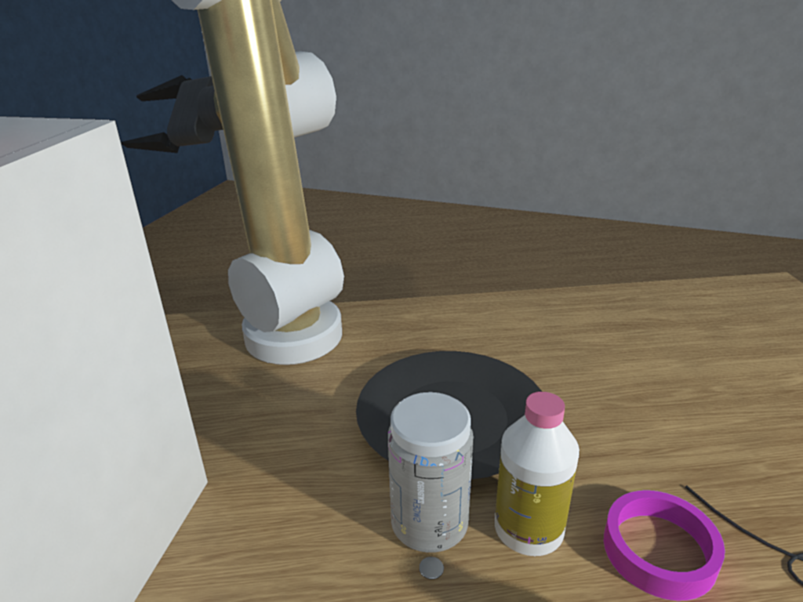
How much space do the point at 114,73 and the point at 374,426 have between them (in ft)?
10.596

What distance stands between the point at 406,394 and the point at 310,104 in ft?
1.231

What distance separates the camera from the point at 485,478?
0.599m

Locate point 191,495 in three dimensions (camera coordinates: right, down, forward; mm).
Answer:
(-202, 187, 572)

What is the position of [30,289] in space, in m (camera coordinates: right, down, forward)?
(-0.223, -0.007, 0.358)

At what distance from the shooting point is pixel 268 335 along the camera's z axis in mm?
767

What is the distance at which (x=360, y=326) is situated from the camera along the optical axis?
2.781ft

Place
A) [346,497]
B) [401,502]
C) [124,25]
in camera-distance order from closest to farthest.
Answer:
1. [401,502]
2. [346,497]
3. [124,25]

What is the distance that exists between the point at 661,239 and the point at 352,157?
1.940m

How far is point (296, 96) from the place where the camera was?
0.718 m

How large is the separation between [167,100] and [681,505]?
373.1cm

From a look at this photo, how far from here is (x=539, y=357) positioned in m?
0.775

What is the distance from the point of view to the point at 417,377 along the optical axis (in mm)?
729

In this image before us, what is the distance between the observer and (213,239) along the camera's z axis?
11.061 feet

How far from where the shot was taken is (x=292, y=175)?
699mm

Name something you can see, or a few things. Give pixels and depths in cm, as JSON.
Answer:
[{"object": "coin", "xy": [431, 567], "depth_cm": 51.1}]

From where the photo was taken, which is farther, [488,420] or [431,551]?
[488,420]
